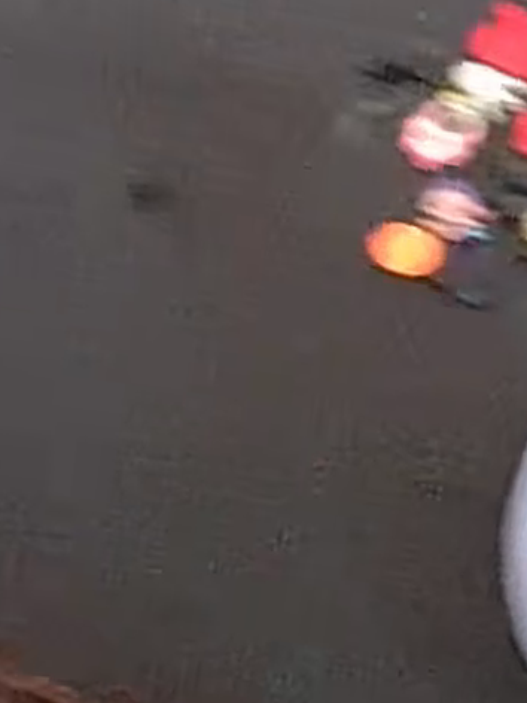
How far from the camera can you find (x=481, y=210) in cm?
45.6

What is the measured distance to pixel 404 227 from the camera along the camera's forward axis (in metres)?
0.456

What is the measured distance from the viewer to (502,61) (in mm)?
492

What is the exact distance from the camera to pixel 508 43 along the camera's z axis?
0.496 meters

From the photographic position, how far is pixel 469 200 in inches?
18.03

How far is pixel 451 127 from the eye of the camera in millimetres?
477

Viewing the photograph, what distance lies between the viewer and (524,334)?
0.445m

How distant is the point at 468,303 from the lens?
0.450 metres
